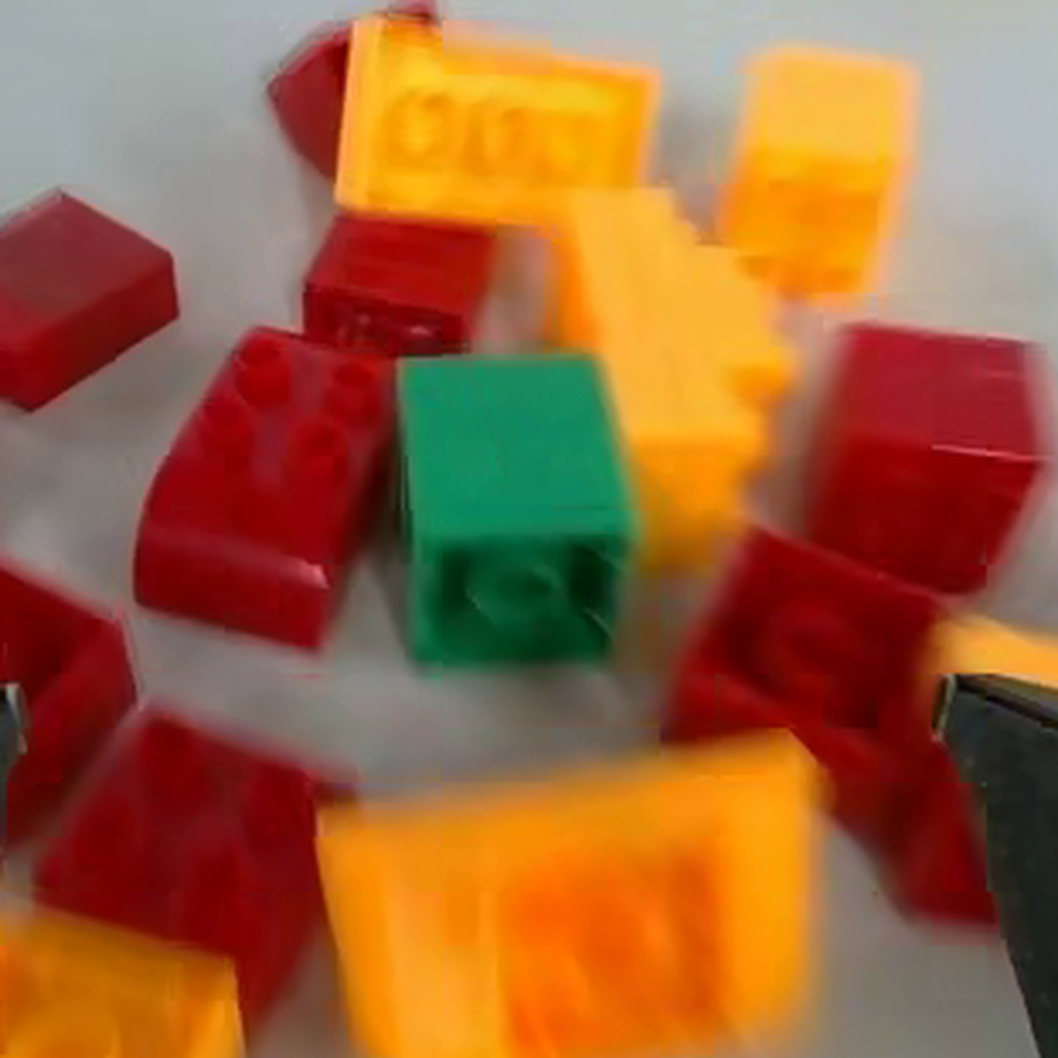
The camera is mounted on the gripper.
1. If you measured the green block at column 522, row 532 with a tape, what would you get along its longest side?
~42 mm
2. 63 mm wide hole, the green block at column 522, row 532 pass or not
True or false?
True
